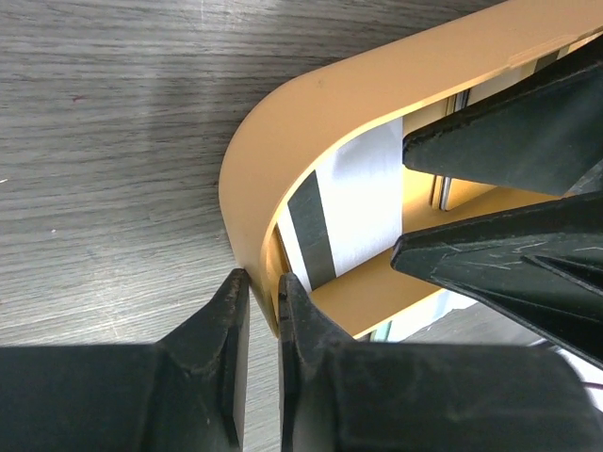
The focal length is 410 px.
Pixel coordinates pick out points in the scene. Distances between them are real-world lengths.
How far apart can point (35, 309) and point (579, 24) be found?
0.193 metres

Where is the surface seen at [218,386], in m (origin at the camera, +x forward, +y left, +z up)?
(0.062, 0.013, -0.025)

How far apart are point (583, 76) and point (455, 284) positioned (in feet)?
0.230

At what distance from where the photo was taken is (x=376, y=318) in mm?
173

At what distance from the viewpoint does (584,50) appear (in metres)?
0.127

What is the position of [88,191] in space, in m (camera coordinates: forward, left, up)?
(0.119, 0.065, 0.010)

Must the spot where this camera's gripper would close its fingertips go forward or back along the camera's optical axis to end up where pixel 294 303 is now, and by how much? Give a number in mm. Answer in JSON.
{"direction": "back", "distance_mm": 43}

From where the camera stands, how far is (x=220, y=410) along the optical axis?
0.066m

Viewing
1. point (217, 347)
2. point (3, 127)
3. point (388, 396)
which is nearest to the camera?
point (388, 396)

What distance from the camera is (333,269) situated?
177mm

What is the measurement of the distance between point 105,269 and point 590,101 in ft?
0.540

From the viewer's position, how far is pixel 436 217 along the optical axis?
0.662 feet

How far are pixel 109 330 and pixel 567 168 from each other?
0.181 metres

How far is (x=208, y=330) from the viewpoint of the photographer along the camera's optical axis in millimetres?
86

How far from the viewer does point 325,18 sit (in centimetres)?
12.5

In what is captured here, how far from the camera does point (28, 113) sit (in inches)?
3.86

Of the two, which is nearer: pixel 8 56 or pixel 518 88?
pixel 8 56

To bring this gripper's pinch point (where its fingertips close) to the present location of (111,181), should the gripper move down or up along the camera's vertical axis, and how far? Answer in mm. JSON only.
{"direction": "up", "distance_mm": 33}

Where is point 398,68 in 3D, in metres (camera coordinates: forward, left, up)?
(0.115, -0.026, 0.043)

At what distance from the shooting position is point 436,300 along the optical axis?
28.5 centimetres

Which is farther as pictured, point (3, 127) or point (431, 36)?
point (431, 36)

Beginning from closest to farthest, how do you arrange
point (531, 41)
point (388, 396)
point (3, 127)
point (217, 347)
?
point (388, 396), point (217, 347), point (3, 127), point (531, 41)

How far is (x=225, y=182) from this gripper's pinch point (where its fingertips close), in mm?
40

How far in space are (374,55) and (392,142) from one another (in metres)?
0.034

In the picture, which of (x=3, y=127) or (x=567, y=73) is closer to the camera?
(x=3, y=127)

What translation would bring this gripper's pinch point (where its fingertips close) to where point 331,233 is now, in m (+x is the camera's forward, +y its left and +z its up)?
(0.012, -0.026, 0.016)

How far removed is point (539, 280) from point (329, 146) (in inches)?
2.75
